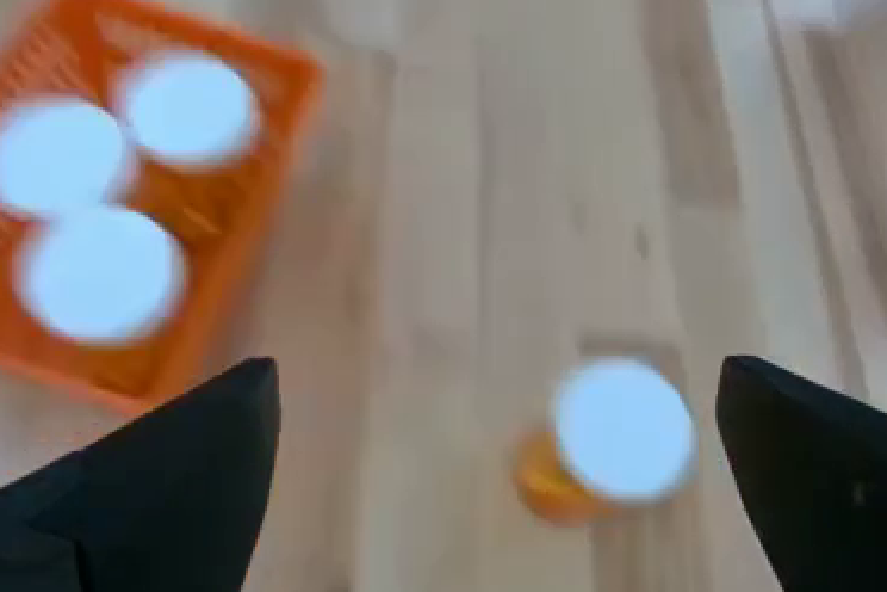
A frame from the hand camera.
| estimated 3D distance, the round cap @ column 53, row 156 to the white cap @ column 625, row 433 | 20.4 centimeters |
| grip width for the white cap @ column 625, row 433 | 4.5 centimeters |
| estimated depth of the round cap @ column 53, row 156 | 25.0 centimeters |
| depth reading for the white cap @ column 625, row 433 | 24.2 centimeters |
